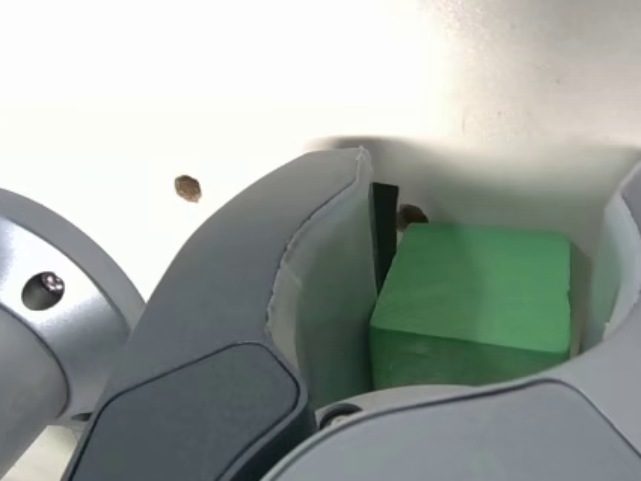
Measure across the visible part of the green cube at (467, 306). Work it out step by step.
Physical size: about 3.8 cm
Edge pixels: (376, 306), (569, 306)
Apparent size = 569 - 376 = 193 px
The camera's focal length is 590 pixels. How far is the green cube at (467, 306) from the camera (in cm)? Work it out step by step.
Distance from the camera = focal length * physical size / apparent size = 590 * 3.8 / 193 = 11.6 cm
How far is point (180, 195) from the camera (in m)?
0.169
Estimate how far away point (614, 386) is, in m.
0.061
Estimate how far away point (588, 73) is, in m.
0.121
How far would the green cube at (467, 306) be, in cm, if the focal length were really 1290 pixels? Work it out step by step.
Distance from the camera = focal length * physical size / apparent size = 1290 * 3.8 / 193 = 25.4 cm
